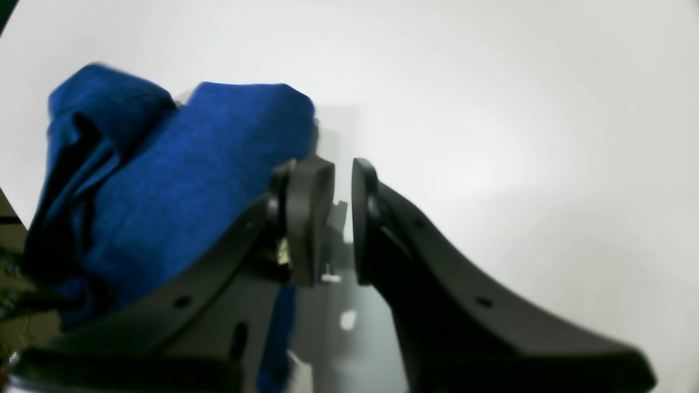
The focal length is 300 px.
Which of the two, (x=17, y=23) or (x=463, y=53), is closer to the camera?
(x=463, y=53)

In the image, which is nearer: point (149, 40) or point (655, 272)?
point (655, 272)

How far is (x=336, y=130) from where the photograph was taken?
0.611 ft

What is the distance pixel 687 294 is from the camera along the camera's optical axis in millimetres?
136

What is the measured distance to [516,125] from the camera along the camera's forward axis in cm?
15.9

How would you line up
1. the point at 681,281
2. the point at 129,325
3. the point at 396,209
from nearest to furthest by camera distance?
the point at 129,325 → the point at 396,209 → the point at 681,281

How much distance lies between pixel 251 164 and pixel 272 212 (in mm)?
72

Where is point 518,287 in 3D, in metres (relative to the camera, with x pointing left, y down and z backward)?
(-0.088, 0.047, -0.154)

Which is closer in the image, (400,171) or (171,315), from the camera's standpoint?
(171,315)

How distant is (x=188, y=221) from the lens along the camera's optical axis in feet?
0.508

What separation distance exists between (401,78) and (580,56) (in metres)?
0.092

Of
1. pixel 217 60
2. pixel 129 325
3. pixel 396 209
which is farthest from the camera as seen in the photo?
pixel 217 60

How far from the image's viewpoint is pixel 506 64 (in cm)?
16.2

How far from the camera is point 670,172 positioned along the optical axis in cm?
14.0

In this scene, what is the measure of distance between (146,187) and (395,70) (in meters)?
0.155

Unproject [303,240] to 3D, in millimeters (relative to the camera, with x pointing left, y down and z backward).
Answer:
(13, 13, -88)

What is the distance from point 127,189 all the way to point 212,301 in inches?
5.72

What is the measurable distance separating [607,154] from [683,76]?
0.049 meters

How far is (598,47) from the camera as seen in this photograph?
0.494ft

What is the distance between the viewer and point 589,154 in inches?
5.88

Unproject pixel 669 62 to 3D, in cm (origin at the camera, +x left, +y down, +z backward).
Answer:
(-15.6, -6.5, -14.2)

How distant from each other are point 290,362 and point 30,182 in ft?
0.934

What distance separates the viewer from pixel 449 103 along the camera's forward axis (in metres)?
0.169
